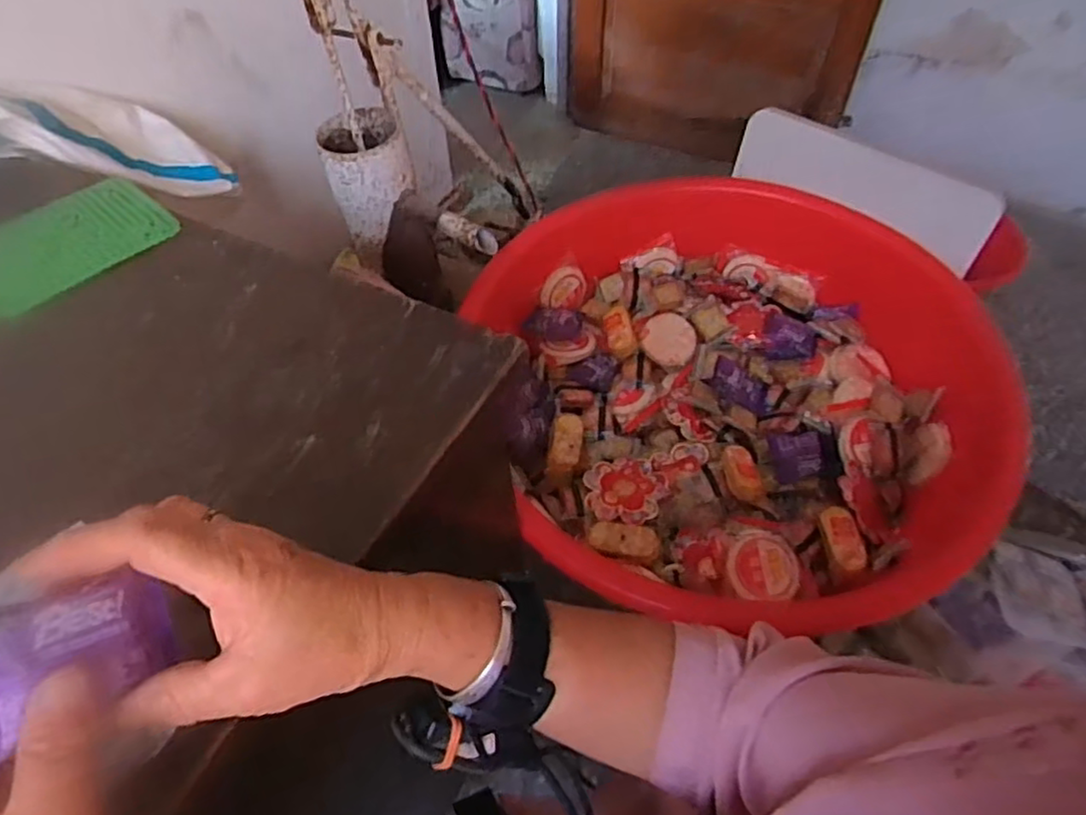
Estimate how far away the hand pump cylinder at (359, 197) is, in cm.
89.3
